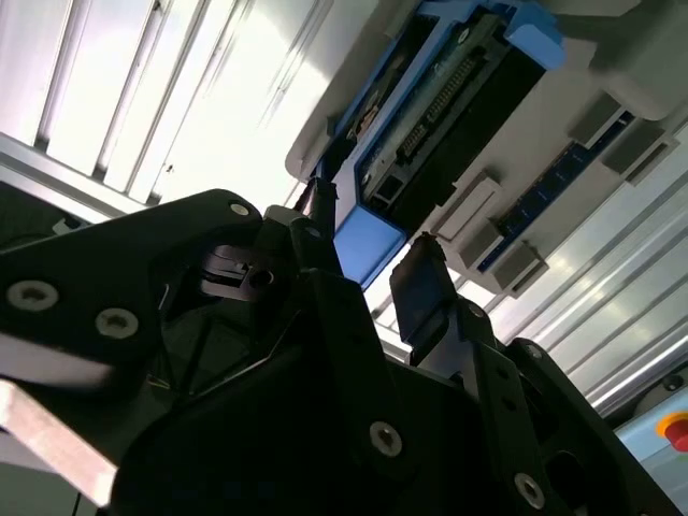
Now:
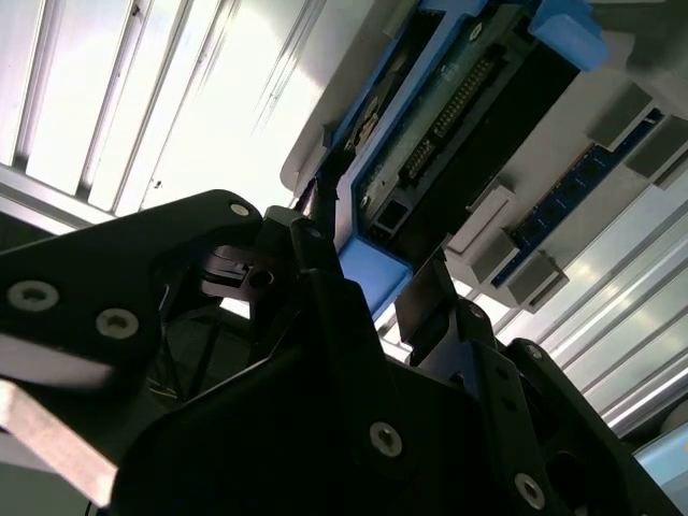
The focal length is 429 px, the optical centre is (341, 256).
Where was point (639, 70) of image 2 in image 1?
[599, 73]
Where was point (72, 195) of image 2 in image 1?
[89, 175]
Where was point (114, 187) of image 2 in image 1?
[128, 170]
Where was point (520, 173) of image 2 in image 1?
[506, 167]
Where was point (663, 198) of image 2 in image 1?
[635, 195]
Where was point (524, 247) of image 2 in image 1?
[508, 236]
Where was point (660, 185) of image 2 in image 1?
[631, 181]
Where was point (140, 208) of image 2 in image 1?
[151, 191]
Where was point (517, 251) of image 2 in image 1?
[502, 238]
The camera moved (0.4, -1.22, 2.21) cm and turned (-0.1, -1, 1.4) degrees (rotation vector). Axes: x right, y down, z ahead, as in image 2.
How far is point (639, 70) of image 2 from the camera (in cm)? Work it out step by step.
Match in image 1: (599, 73)
Lens distortion: small
Corrected for the turn = (599, 73) rotated by (0.1, 1, -1.4) degrees = (605, 64)
Parallax in x = 605 - 639 = -34 px
Pixels from centre = 605 - 341 = 264 px
Depth = (focal length · move right - pixels from centre · move ahead) / parallax = (429 · 0.4 - 264 · 2.21) / (-34) = (171.6 - 583.44) / (-34) = -411.84 / (-34) = 12.1 cm
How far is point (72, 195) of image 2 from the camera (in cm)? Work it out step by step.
Match in image 1: (89, 175)
Lens distortion: small
Corrected for the turn = (89, 175) rotated by (0.1, 1, -1.4) degrees = (97, 181)
Parallax in x = 97 - 72 = 25 px
Pixels from centre = 97 - 341 = -244 px
Depth = (focal length · move right - pixels from centre · move ahead) / parallax = (429 · 0.4 - (-244) · 2.21) / 25 = (171.6 - (-539.24)) / 25 = 710.84 / 25 = 28.4 cm
